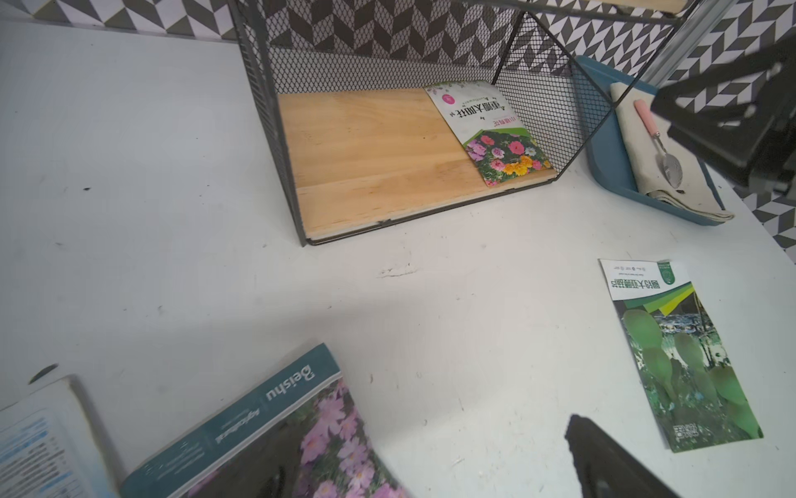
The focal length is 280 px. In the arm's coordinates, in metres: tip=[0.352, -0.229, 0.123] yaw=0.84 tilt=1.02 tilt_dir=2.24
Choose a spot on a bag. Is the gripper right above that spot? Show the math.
Bag: at (486, 129)
Going straight down, the gripper lands at: (376, 428)
Gap right in the image ~ 0.110 m
Gap up in the image ~ 0.294 m
Image right, in the arm's axes = (cos(yaw), sin(yaw)) = (cos(0.84), sin(0.84)) = (0.667, 0.745)
Image up, in the arm's axes = (-sin(yaw), cos(yaw)) = (-0.745, 0.667)
Move = gap right * image right + gap up * image up = 0.110 * (0.667, 0.745) + 0.294 * (-0.745, 0.667) = (-0.146, 0.278) m
Goal = tip + move = (0.352, -0.229) + (-0.146, 0.278) = (0.206, 0.049) m
Length of the move = sqrt((-0.146)**2 + 0.278**2) = 0.314 m
Lined up (within 0.02 m)? 0.314 >= 0.02, so no
